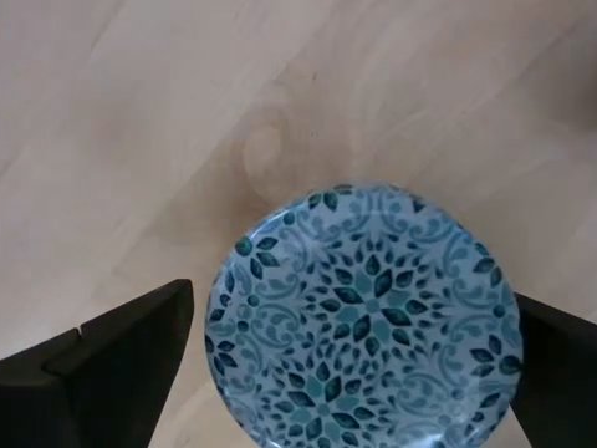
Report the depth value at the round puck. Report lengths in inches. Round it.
It's 3 inches away.
